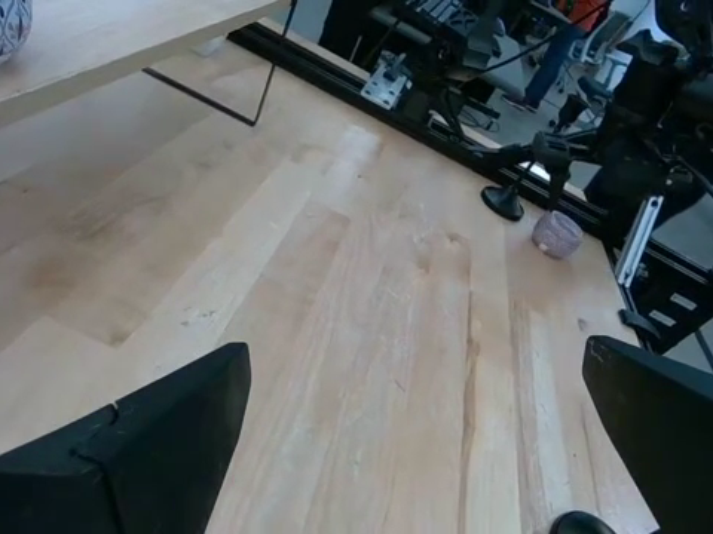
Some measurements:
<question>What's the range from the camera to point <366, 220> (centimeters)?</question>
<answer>50.6 centimeters.</answer>
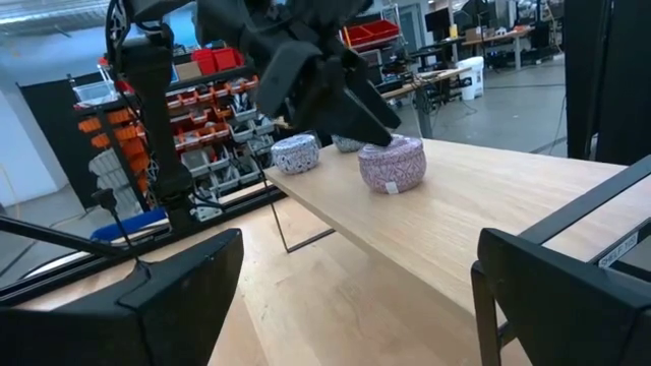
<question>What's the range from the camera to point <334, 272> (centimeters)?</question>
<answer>46.1 centimeters.</answer>
